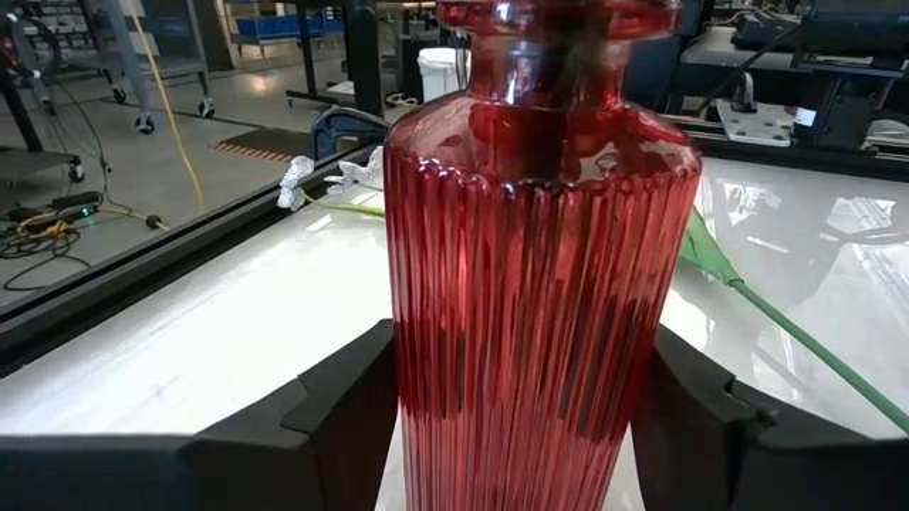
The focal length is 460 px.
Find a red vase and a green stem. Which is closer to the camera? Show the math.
Red vase: pixel (541, 175), depth ≈ 6.2 cm
Green stem: pixel (885, 405), depth ≈ 16.3 cm
Depths: 6.2 < 16.3
Answer: red vase
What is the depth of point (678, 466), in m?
0.073
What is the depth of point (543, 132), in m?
0.066
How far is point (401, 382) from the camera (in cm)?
9.6
